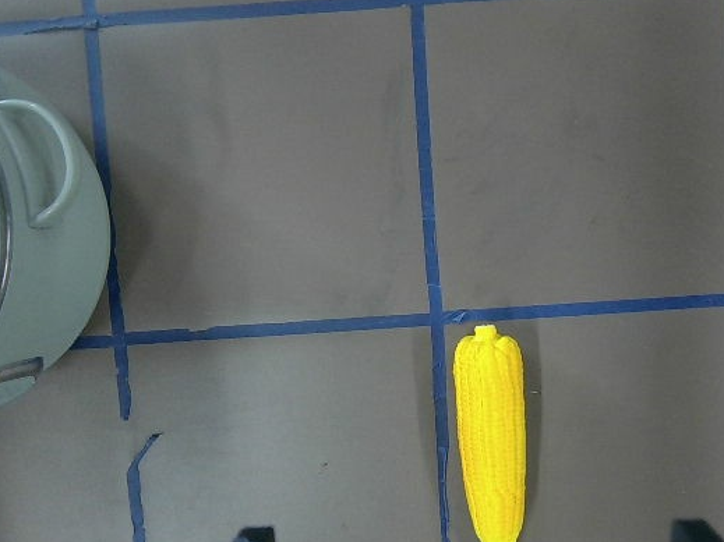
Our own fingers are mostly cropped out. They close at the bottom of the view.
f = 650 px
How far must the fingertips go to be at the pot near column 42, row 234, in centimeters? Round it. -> 34 centimeters
